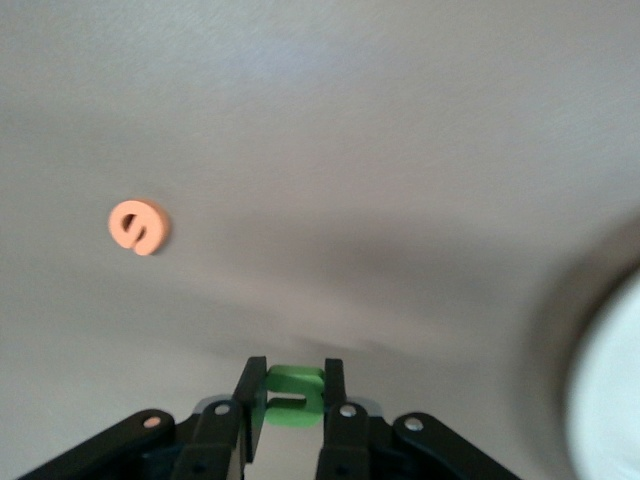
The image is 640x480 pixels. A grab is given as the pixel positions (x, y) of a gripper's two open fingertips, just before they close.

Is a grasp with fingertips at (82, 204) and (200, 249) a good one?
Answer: Yes

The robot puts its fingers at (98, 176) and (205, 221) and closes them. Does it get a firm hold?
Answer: No

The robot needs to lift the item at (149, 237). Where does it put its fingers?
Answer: [[118, 178], [167, 268]]

